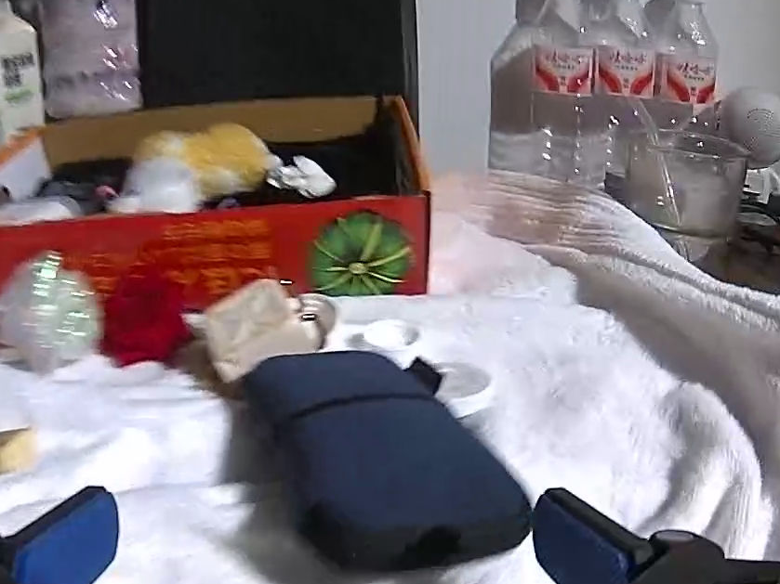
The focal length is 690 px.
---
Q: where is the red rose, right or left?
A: left
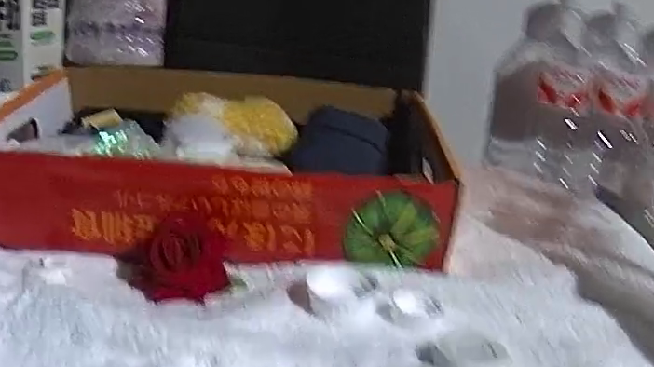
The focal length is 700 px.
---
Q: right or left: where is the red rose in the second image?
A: left
